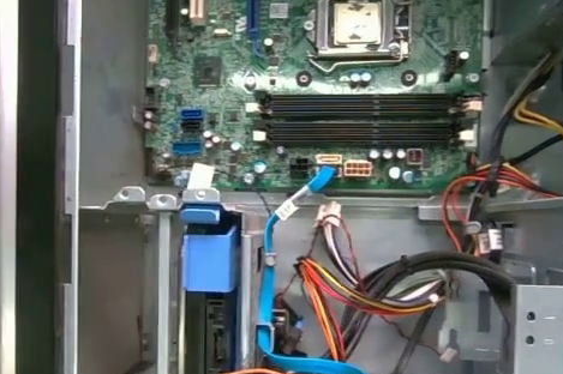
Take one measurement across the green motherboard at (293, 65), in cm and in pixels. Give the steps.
True span ~ 24.9 cm
Edges: (148, 64), (481, 68)
Span in pixels = sqrt((481 - 148)**2 + (68 - 64)**2) = 333 px
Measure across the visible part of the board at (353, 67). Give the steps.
True span ~ 24.9 cm
Edges: (149, 67), (481, 67)
Span in pixels = 481 - 149 = 332 px
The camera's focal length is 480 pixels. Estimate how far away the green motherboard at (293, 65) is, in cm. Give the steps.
Depth = focal length * true span / span in pixels = 480 * 24.9 / 333 = 35.9 cm
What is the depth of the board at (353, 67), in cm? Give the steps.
Depth = focal length * true span / span in pixels = 480 * 24.9 / 332 = 36.0 cm
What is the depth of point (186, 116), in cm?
36.3
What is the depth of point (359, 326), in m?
0.311
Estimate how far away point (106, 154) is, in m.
0.314
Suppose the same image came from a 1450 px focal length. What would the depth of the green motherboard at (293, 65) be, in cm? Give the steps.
Depth = focal length * true span / span in pixels = 1450 * 24.9 / 333 = 108.4 cm
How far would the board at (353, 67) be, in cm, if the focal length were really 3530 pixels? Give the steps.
Depth = focal length * true span / span in pixels = 3530 * 24.9 / 332 = 264.8 cm
